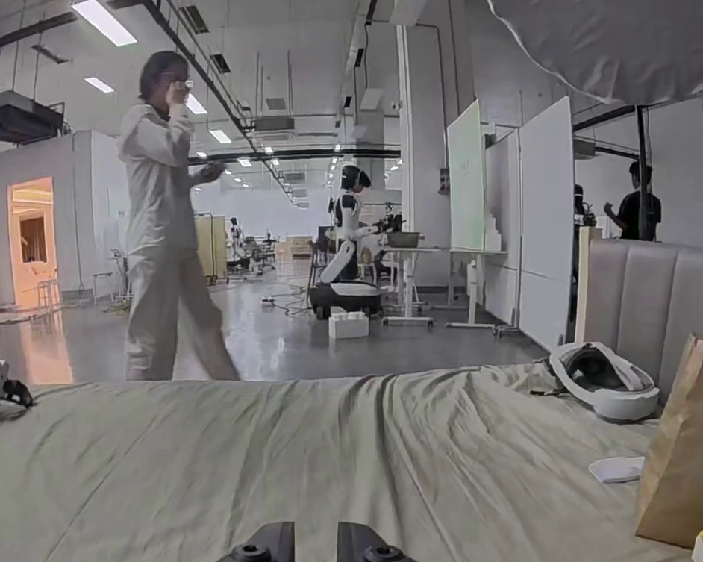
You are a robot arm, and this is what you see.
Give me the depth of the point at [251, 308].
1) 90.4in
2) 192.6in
2)
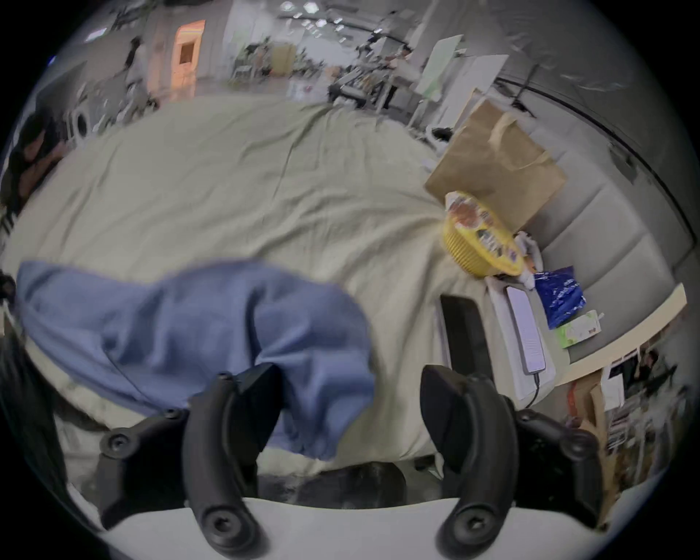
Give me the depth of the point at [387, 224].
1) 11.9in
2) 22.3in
1)
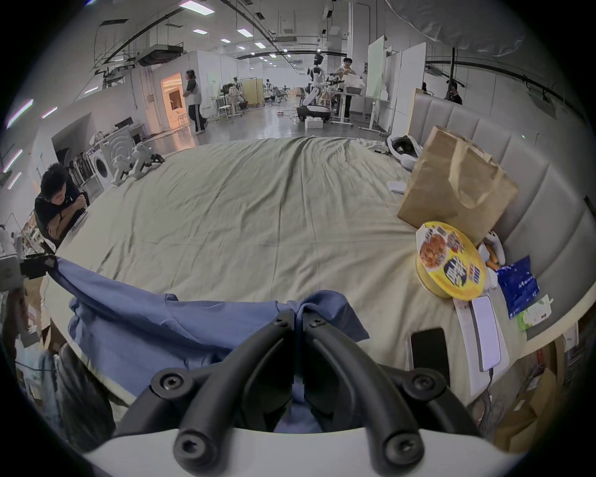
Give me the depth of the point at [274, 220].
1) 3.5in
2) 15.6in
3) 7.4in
2)
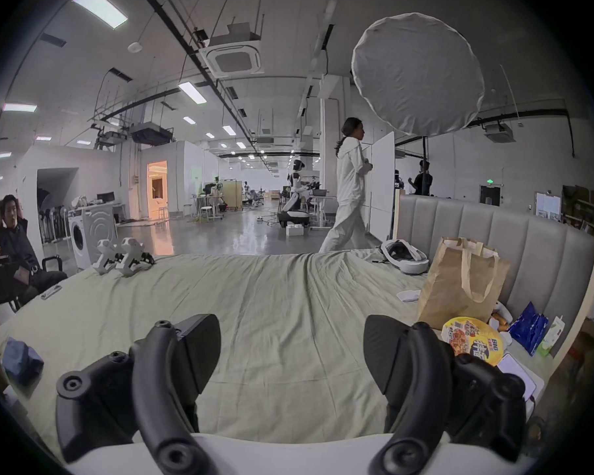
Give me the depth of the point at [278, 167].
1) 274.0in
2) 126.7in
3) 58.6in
1)
